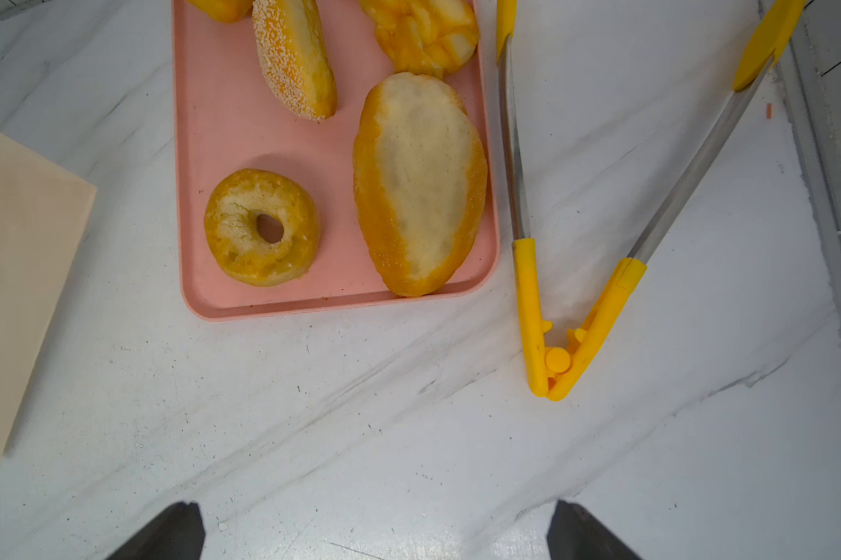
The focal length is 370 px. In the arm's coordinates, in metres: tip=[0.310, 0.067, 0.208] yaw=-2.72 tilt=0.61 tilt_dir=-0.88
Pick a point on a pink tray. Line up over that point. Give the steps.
Pink tray: at (228, 156)
Spot straight below the gripper: (423, 416)
Offset right in the image ≈ -0.170 m
Offset up in the image ≈ 0.209 m
Image right, in the arm's axes = (cos(yaw), sin(yaw)) = (cos(-2.72), sin(-2.72)) = (-0.912, -0.409)
Image up, in the arm's axes = (-sin(yaw), cos(yaw)) = (0.409, -0.912)
Move = offset right × image right + offset up × image up = -0.170 × (-0.912, -0.409) + 0.209 × (0.409, -0.912) = (0.241, -0.121) m
Goal = tip + move = (0.310, 0.067) + (0.241, -0.121) = (0.551, -0.054) m
Length of the move = √(0.241² + (-0.121)²) = 0.270 m
Already lined up (within 0.02 m)? 0.270 ≥ 0.02, so no
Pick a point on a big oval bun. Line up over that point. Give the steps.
Big oval bun: at (418, 185)
Spot straight below the gripper: (423, 416)
Offset right in the image ≈ 0.003 m
Offset up in the image ≈ 0.143 m
Image right, in the arm's axes = (cos(yaw), sin(yaw)) = (cos(-2.72), sin(-2.72)) = (-0.912, -0.409)
Image up, in the arm's axes = (-sin(yaw), cos(yaw)) = (0.409, -0.912)
Move = offset right × image right + offset up × image up = 0.003 × (-0.912, -0.409) + 0.143 × (0.409, -0.912) = (0.056, -0.132) m
Goal = tip + move = (0.310, 0.067) + (0.056, -0.132) = (0.366, -0.065) m
Length of the move = √(0.056² + (-0.132)²) = 0.143 m
Already lined up (within 0.02 m)? 0.143 ≥ 0.02, so no
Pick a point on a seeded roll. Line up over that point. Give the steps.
Seeded roll: at (293, 53)
Spot straight below the gripper: (423, 416)
Offset right in the image ≈ -0.085 m
Offset up in the image ≈ 0.243 m
Image right, in the arm's axes = (cos(yaw), sin(yaw)) = (cos(-2.72), sin(-2.72)) = (-0.912, -0.409)
Image up, in the arm's axes = (-sin(yaw), cos(yaw)) = (0.409, -0.912)
Move = offset right × image right + offset up × image up = -0.085 × (-0.912, -0.409) + 0.243 × (0.409, -0.912) = (0.177, -0.187) m
Goal = tip + move = (0.310, 0.067) + (0.177, -0.187) = (0.487, -0.120) m
Length of the move = √(0.177² + (-0.187)²) = 0.257 m
Already lined up (within 0.02 m)? 0.257 ≥ 0.02, so no
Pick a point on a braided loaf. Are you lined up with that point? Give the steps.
Braided loaf: at (418, 28)
Spot straight below the gripper: (423, 416)
Offset right in the image ≈ 0.002 m
Offset up in the image ≈ 0.274 m
Image right, in the arm's axes = (cos(yaw), sin(yaw)) = (cos(-2.72), sin(-2.72)) = (-0.912, -0.409)
Image up, in the arm's axes = (-sin(yaw), cos(yaw)) = (0.409, -0.912)
Move = offset right × image right + offset up × image up = 0.002 × (-0.912, -0.409) + 0.274 × (0.409, -0.912) = (0.110, -0.251) m
Goal = tip + move = (0.310, 0.067) + (0.110, -0.251) = (0.420, -0.184) m
Length of the move = √(0.110² + (-0.251)²) = 0.274 m
Lined up (within 0.02 m)? 0.274 ≥ 0.02, so no
